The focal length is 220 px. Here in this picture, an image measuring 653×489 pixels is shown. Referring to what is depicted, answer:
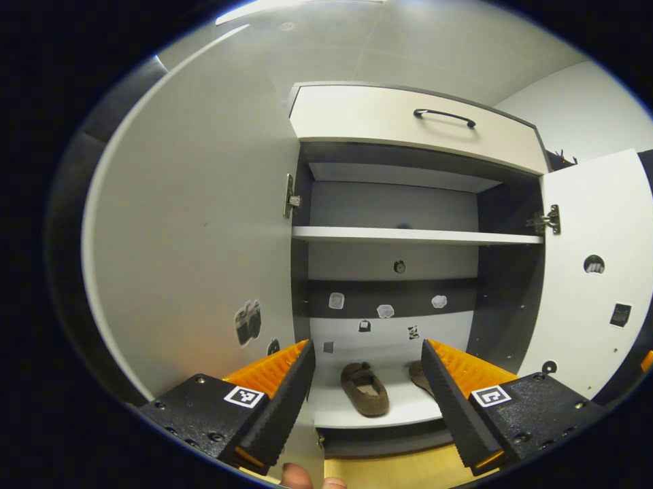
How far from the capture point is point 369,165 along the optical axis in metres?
0.441

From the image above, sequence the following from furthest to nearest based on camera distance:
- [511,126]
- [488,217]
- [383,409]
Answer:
[488,217] → [383,409] → [511,126]

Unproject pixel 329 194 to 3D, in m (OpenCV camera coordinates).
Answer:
(0.005, -0.159, 0.596)

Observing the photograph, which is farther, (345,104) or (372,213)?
(372,213)

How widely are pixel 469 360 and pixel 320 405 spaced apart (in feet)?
1.651

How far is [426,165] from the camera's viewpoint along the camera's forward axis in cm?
36.7

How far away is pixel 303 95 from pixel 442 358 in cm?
46.6

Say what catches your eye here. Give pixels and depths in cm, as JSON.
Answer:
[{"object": "shoe cabinet", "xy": [409, 130], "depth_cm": 28.6}, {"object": "drawer handle", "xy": [445, 117], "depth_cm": 27.9}]

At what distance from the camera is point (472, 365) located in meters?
0.083

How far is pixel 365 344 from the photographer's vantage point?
1.874ft

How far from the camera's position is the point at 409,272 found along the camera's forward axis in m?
0.564

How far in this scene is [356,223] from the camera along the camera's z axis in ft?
1.926

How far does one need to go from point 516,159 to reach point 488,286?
0.409 metres

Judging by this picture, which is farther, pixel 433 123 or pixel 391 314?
pixel 391 314

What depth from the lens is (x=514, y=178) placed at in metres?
0.323

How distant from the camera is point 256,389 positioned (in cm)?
8.1

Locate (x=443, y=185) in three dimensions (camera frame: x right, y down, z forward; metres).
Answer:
(0.318, -0.190, 0.519)

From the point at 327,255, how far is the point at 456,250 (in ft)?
1.228
